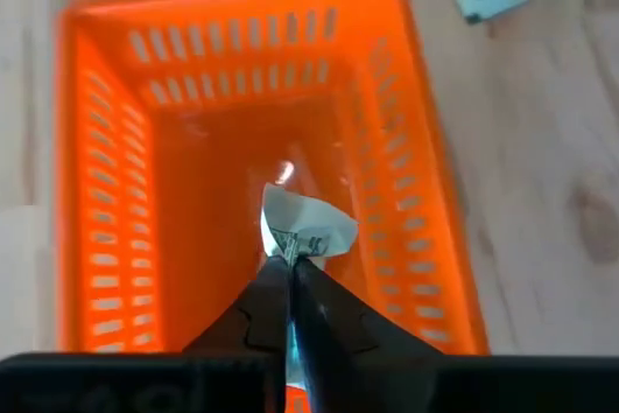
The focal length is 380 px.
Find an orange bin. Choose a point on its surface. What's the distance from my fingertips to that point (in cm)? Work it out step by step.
Where the fingertips would meet: at (294, 279), depth ≈ 11.0 cm
Orange bin: at (231, 95), depth ≈ 16.8 cm
Forward = object depth - fingertip depth = 16.8 - 11.0 = 5.8 cm
Right of the fingertips ≈ -2.2 cm
Down from the fingertips ≈ -7.2 cm
Total distance = sqrt(forward^2 + right^2 + down^2) = sqrt(5.8^2 + (-2.2)^2 + (-7.2)^2) = 9.5 cm
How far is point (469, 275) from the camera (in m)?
0.101
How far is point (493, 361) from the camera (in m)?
0.036
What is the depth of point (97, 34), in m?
0.129
